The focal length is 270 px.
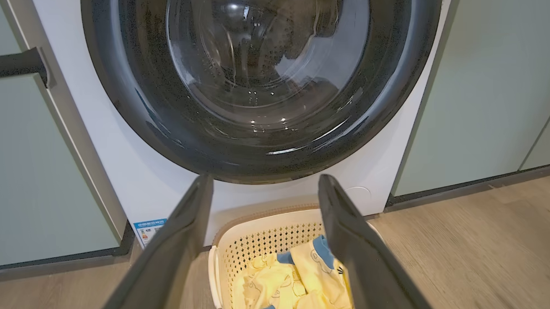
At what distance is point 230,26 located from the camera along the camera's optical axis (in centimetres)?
39.4

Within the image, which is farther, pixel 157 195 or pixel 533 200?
pixel 533 200

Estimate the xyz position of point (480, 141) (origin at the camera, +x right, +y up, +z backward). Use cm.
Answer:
(49.2, 3.1, -65.3)

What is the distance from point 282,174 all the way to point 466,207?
61.1 cm

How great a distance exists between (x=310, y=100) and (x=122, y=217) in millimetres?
449

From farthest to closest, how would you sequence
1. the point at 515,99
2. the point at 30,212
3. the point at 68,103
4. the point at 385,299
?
the point at 515,99
the point at 30,212
the point at 68,103
the point at 385,299

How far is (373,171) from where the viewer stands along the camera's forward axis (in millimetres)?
622

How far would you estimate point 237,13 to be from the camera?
38.5 cm

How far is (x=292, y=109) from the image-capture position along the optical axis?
1.613 ft

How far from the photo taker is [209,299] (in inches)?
22.73

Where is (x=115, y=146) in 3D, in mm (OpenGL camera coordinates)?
(-263, 12, -439)

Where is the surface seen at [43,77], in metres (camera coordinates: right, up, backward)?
(-0.323, 0.108, -0.358)

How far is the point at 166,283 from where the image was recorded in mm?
67

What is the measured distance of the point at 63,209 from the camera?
0.49 m

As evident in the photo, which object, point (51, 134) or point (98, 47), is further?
point (51, 134)

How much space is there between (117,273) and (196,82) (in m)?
0.52

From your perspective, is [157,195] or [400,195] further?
[400,195]

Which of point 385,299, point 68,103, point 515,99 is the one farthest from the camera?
point 515,99

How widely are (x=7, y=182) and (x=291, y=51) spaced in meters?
0.53

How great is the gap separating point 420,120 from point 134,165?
1.829ft

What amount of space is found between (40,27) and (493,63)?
0.76 m

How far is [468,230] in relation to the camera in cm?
71.9

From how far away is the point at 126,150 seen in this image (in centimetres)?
44.7
